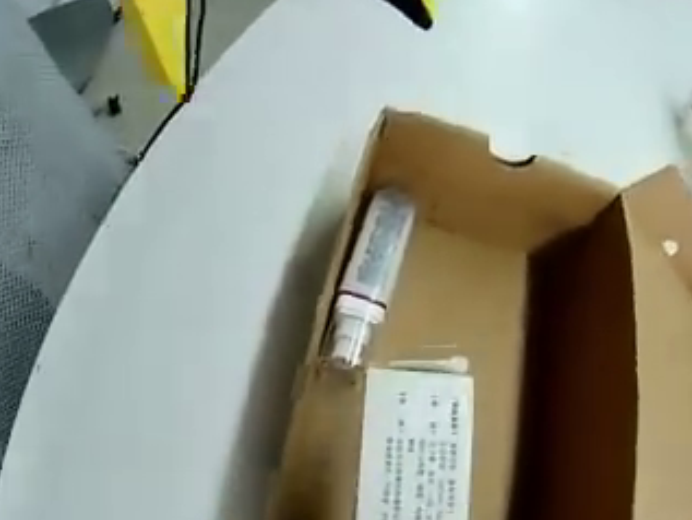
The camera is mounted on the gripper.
At what distance from the camera does pixel (413, 444) appear? Use centimetres. Round it. Number only.
10
farther from camera: pixel (94, 444) or pixel (99, 309)?
pixel (99, 309)
How far into the scene is pixel (278, 448), counting from the camera? Use centimetres. Round it. Number only.
23
Tell me the distance from the camera to pixel (577, 267). Use centimetres. Round it. Number only.
27
Is pixel (321, 134) farther from the camera than pixel (311, 49), or is it the other way around?
pixel (311, 49)
how far is pixel (311, 49) from pixel (278, 448) in real life
Use centimetres. Round it. Number only.
35
How far does pixel (413, 444) sit from pixel (99, 309)? Use centimetres. Round it. Number only.
23
